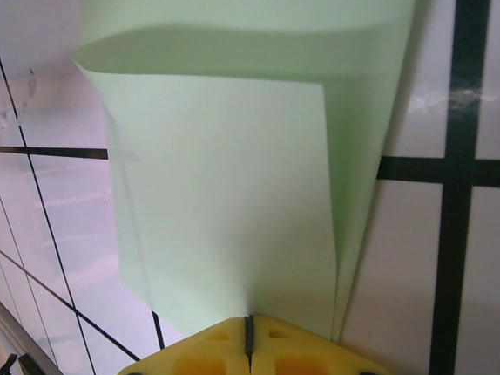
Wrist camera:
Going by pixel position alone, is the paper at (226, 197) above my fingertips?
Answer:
yes
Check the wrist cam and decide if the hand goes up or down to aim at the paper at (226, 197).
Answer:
up
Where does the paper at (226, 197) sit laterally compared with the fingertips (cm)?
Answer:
left by 0.6 cm
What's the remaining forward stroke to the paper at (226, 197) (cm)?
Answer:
~1.0 cm
